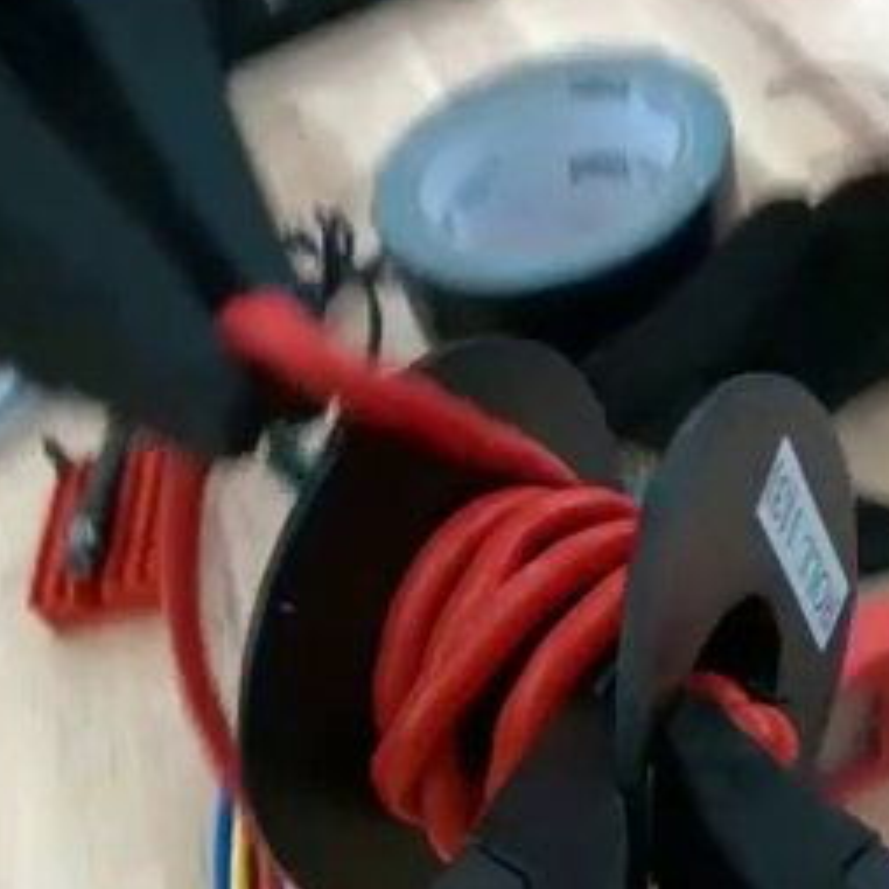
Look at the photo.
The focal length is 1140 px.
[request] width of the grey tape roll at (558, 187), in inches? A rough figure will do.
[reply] 4 in
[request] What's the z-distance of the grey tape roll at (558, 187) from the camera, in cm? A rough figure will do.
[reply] 37 cm
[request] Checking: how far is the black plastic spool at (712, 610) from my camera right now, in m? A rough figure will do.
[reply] 0.11 m
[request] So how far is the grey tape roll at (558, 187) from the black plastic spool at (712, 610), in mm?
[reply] 295 mm
